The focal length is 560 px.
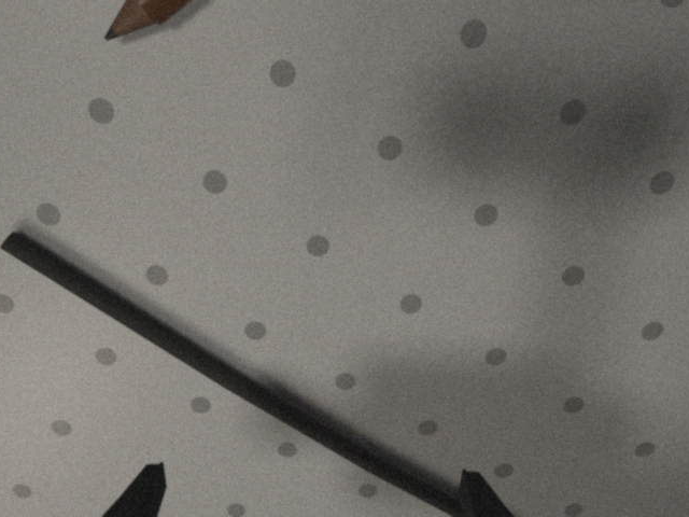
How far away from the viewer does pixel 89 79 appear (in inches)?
5.70

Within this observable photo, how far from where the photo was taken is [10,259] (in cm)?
16.4

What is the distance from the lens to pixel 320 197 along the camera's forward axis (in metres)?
0.163

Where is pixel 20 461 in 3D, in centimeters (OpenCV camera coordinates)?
(-11.8, 7.4, 19.5)

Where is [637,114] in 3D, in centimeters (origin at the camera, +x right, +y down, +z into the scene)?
(8.0, -4.0, 16.0)

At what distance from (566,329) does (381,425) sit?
2.77 inches

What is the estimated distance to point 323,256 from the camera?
6.71 inches

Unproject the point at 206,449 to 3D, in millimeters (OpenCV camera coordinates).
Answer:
(-50, 69, 198)

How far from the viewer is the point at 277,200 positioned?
16.2 centimetres

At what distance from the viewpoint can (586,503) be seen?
22.0 centimetres

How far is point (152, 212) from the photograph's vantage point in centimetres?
16.1

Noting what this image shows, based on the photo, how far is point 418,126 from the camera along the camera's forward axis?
0.156 m

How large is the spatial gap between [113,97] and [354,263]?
8.3 centimetres

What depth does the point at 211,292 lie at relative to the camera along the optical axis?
0.173 meters
